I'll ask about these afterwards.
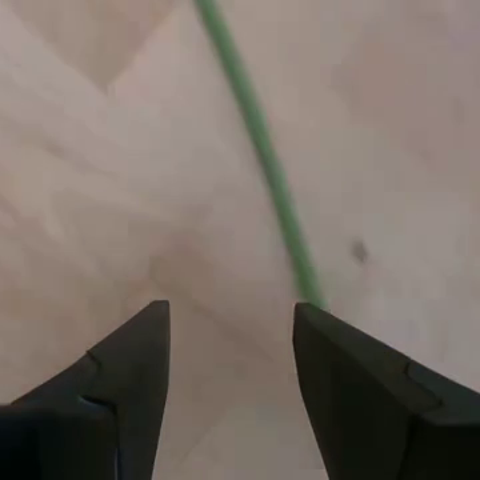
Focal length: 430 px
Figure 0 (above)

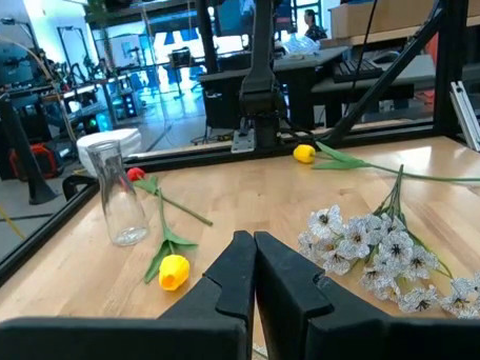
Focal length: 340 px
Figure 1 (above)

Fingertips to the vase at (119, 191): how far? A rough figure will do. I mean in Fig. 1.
about 408 mm

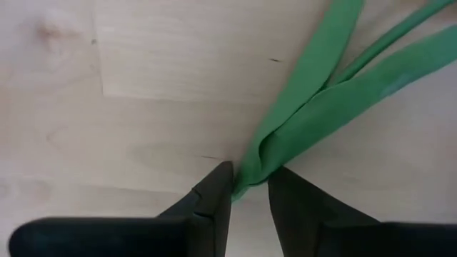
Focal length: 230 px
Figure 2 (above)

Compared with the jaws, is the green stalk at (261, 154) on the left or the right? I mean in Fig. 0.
right

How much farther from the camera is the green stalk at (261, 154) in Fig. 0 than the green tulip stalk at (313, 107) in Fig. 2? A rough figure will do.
43 mm

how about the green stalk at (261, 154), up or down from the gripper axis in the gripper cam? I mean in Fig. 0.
up

